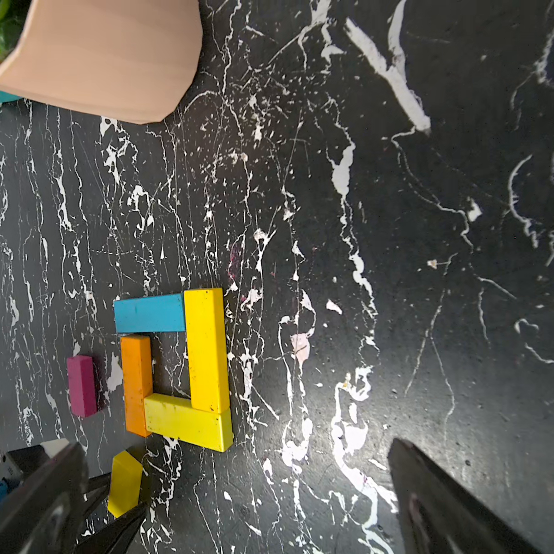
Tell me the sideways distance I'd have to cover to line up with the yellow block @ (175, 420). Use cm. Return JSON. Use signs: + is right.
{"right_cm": -5.8}
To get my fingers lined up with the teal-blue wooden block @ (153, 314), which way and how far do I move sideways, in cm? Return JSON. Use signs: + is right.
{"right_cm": -7.9}
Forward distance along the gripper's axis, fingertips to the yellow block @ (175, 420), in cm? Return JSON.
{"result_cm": 12.5}
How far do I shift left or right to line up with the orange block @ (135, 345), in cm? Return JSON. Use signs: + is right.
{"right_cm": -10.1}
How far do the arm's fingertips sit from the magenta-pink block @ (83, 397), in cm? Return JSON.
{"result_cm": 31.0}
